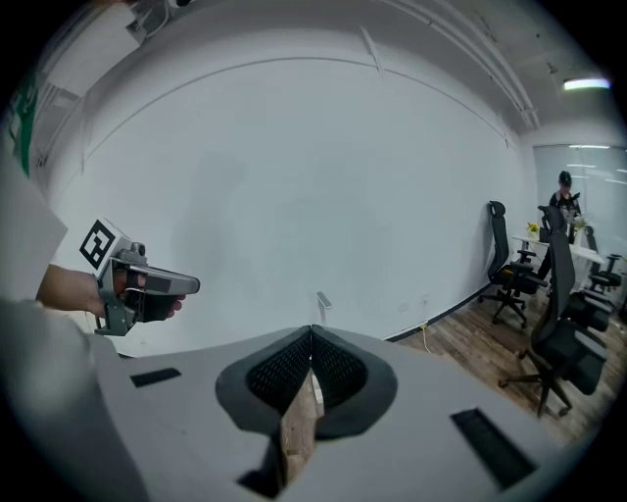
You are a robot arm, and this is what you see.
1. The spot at (240,207) is less than 20 in from camera, true?
no
2. Compared with the spot at (232,249), is the spot at (306,313) farther from the camera?
yes
3. The spot at (306,313) to the spot at (232,249), how far?
21.8 in
4. Guess how far the spot at (446,275) is from the lens.
38.6 in
